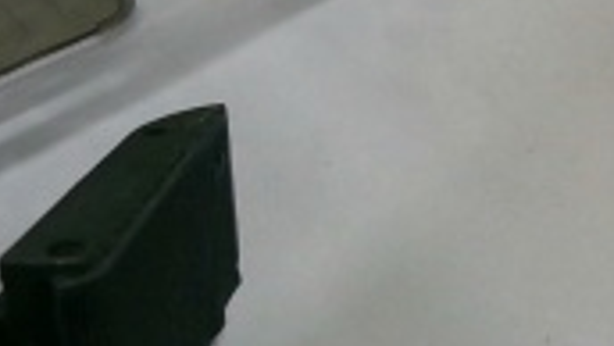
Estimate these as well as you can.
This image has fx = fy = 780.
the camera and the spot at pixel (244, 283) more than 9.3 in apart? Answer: No.
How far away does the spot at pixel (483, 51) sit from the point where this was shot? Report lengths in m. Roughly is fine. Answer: Around 0.23 m.
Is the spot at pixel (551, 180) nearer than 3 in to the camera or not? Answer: No.
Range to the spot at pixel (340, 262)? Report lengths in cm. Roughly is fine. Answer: Around 18 cm.
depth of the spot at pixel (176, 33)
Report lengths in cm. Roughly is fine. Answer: Around 22 cm.
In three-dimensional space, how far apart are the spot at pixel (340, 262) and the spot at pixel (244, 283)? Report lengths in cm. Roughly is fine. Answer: Around 2 cm.
